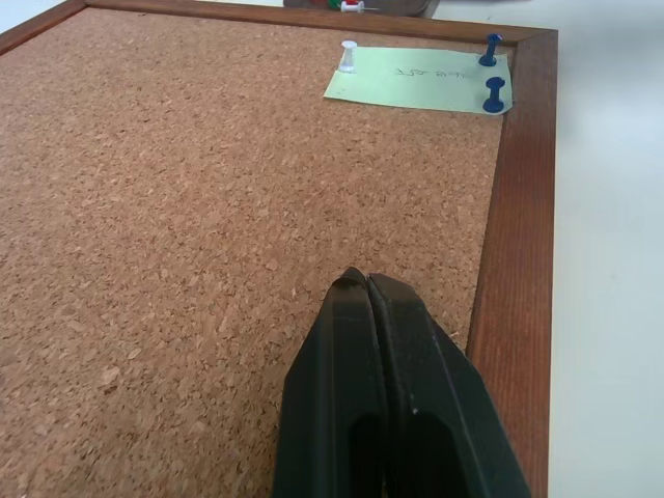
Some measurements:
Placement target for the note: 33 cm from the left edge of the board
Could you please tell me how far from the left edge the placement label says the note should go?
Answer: The label says the note should go 33 cm from the left edge of the board.
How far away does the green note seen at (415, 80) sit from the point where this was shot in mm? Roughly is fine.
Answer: 177
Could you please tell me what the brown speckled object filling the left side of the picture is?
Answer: A framed cork board
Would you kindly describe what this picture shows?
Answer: A dark two-fingered gripper is held over a wood-framed cork board that has a pale green note pinned near its top right corner.
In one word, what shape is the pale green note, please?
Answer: Rectangular
